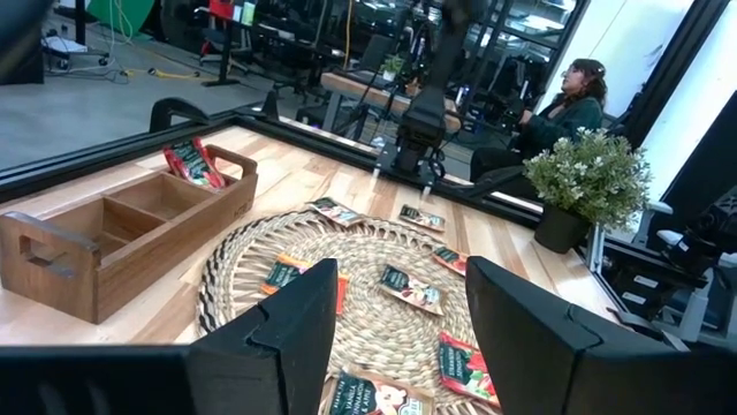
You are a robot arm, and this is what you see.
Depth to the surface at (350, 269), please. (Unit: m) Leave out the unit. 0.42
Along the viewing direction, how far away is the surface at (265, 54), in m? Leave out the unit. 3.71
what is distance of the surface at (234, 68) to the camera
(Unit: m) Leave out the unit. 3.89
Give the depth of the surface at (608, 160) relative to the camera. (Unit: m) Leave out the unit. 0.57
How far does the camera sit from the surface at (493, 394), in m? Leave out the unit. 0.31
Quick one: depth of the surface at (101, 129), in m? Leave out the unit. 2.22
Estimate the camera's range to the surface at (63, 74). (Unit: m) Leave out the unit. 2.81
